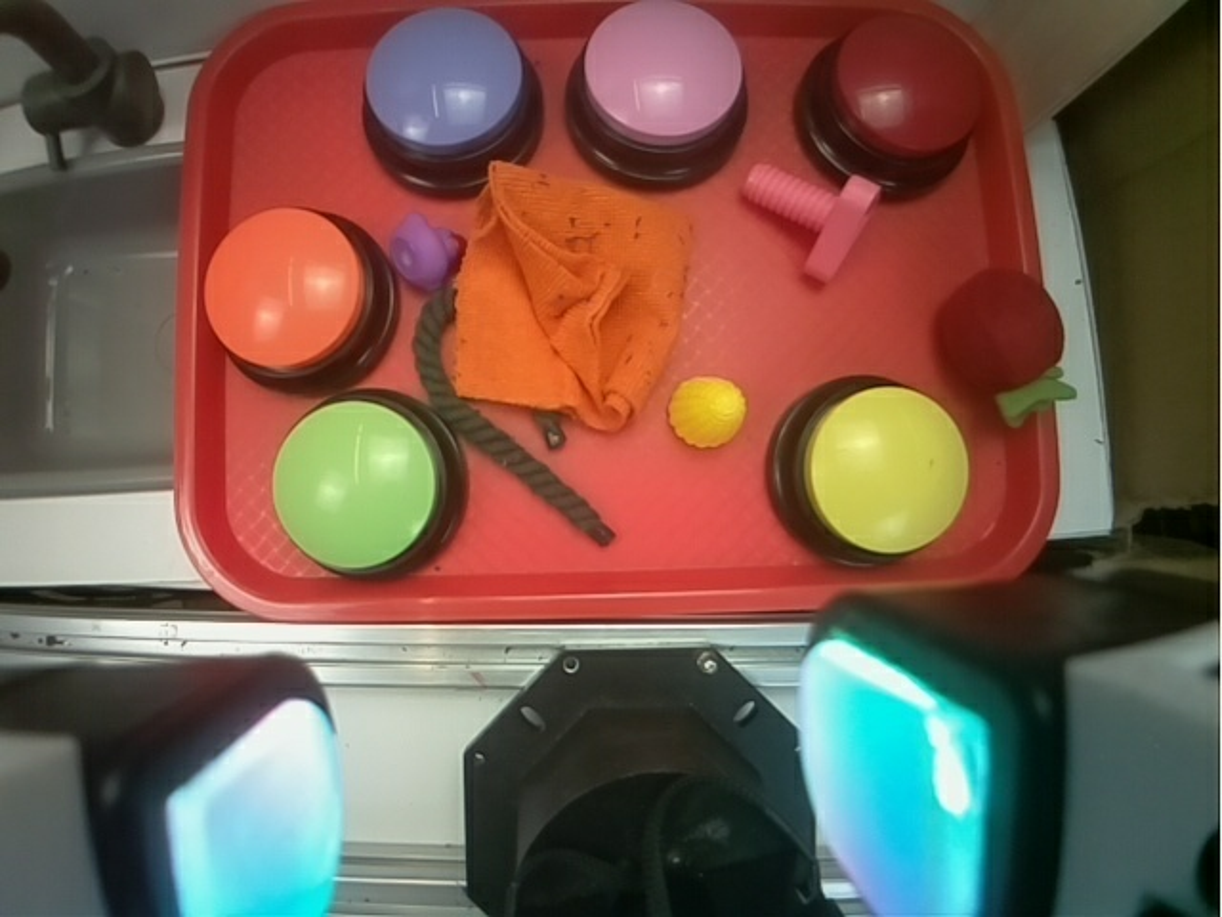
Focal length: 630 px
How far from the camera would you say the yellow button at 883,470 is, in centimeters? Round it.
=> About 26 cm.
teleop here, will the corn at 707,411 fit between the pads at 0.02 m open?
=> no
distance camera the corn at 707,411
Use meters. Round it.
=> Estimated at 0.27 m.
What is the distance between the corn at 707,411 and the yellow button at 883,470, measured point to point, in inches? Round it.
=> 3 in
